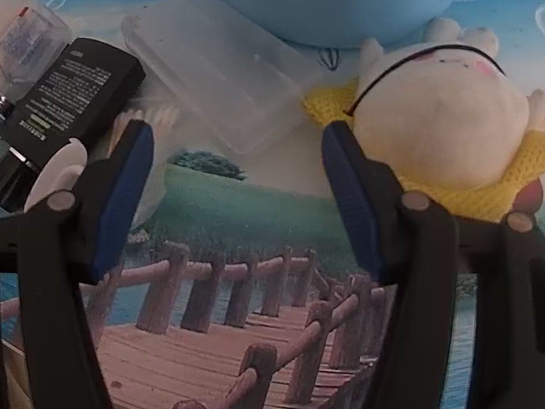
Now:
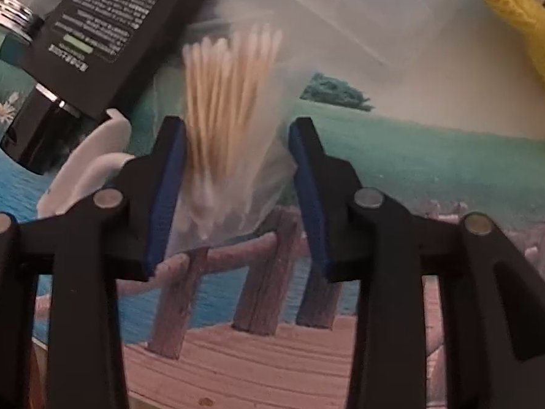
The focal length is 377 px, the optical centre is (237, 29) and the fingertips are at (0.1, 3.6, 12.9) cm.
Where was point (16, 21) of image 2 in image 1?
out of view
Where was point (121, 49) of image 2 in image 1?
[69, 127]
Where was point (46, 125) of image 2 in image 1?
[16, 177]
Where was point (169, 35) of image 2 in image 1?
[104, 119]
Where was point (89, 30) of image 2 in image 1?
[48, 112]
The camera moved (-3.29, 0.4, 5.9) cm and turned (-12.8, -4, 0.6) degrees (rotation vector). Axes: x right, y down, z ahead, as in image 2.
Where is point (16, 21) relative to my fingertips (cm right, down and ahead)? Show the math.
In image 1: out of view, so can't triangulate
Depth ≈ 15.3 cm
Right of the camera ≈ -10.3 cm
Down from the camera ≈ -0.4 cm
From the fingertips = (right, down, depth) - fingertips = (-10.3, -0.4, 15.3) - (0.1, 3.6, 12.9) = (-10.4, -4.0, 2.4) cm
Would the fingertips close on that exact spot? no
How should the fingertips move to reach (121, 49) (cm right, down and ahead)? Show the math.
In image 1: (69, 127)
Lens distortion: too large to triangulate
Depth ≈ 14.0 cm
Right of the camera ≈ -4.5 cm
Down from the camera ≈ 0.8 cm
From the fingertips = (right, down, depth) - fingertips = (-4.5, 0.8, 14.0) - (0.1, 3.6, 12.9) = (-4.6, -2.8, 1.1) cm
Would the fingertips close on that exact spot? no
